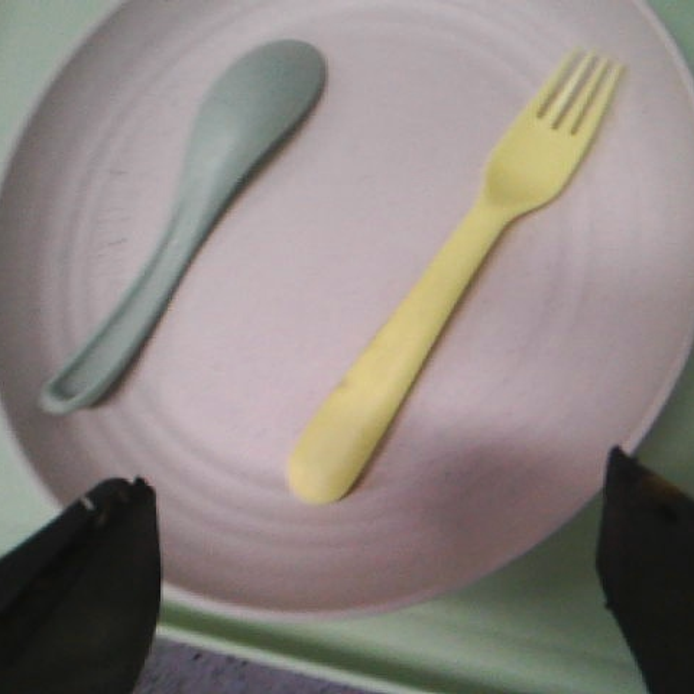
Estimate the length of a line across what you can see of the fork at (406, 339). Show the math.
Physical span ≈ 16.5 cm
Endpoints: (297, 495), (606, 58)
Span in the image = √((606 - 297)² + (495 - 58)²) = 535 px
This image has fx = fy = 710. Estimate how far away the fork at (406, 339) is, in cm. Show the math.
Distance from the camera = focal length · physical span / span in the image = 710 · 16.5 / 535 = 21.9 cm
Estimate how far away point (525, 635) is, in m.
0.202
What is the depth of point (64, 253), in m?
0.252
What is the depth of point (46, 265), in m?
0.246
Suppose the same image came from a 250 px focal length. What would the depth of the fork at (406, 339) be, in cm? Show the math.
Distance from the camera = focal length · physical span / span in the image = 250 · 16.5 / 535 = 7.7 cm
